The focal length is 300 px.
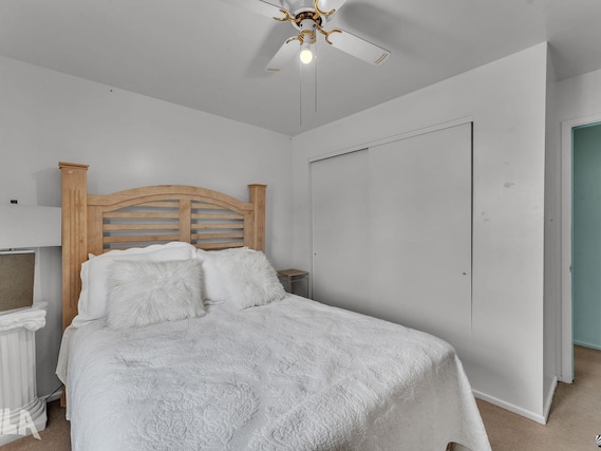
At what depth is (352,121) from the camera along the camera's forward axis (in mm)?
3101

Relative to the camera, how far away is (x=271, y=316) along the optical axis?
2.03m

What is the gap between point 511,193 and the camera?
2027 millimetres

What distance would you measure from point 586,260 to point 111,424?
414 cm

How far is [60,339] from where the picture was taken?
2.27 metres

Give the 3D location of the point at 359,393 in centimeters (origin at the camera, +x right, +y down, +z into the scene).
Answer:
(22, 64, 112)

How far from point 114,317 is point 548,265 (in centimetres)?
287

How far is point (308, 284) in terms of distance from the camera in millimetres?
3649

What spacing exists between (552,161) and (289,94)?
84.1 inches

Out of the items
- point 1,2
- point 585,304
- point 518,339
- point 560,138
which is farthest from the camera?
point 585,304

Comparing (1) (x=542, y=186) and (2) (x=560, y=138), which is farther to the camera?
(2) (x=560, y=138)

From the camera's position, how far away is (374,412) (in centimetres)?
108

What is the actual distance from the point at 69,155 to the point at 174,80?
99cm

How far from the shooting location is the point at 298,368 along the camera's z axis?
1.30 m

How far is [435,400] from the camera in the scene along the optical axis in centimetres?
138

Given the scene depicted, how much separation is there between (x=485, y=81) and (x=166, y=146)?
8.81 ft

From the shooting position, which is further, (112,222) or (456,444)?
(112,222)

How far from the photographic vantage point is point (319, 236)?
3523mm

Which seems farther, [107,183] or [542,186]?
[107,183]

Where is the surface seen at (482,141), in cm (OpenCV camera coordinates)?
(134, -62, 217)

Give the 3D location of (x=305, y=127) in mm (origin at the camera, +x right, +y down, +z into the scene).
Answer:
(65, -1155, 3497)

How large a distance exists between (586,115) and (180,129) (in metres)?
3.41

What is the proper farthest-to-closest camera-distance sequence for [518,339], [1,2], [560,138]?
[560,138]
[518,339]
[1,2]
